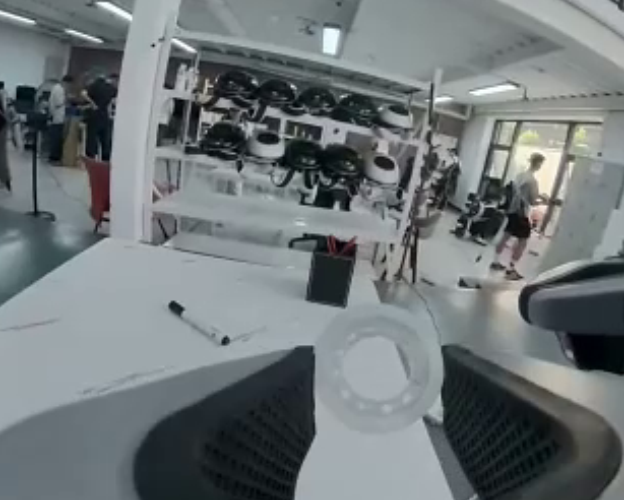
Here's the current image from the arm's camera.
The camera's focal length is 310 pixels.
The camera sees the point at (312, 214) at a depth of 9.4 feet.
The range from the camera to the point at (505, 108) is 14.1 feet.
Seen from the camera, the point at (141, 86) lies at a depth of 6.1 feet.
